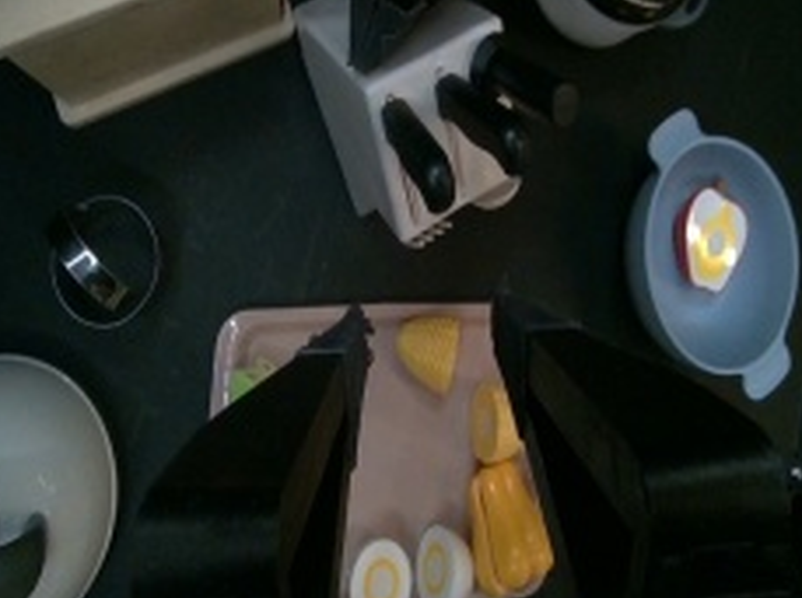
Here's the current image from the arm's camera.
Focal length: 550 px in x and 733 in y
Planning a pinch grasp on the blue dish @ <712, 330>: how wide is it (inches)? ~5.3 in
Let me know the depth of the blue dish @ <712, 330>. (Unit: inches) ~16.9 in
